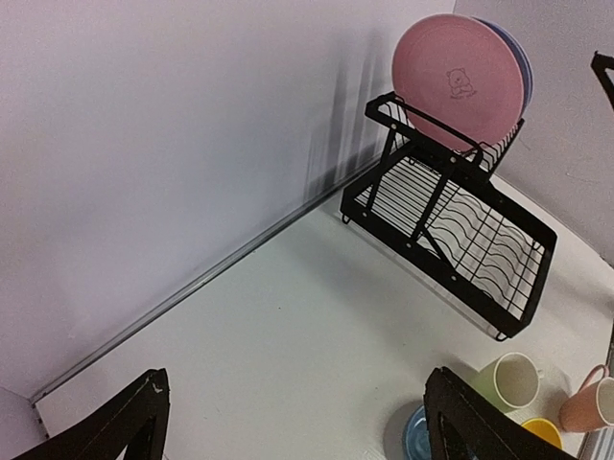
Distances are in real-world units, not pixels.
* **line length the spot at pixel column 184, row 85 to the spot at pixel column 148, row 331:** 369 millimetres
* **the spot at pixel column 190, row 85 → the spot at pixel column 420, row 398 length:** 519 millimetres
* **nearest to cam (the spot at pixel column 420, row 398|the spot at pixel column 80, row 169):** the spot at pixel column 80, row 169
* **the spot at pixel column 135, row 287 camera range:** 446 millimetres
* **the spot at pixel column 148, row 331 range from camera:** 464 millimetres
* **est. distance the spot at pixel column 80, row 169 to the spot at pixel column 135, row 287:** 223 millimetres
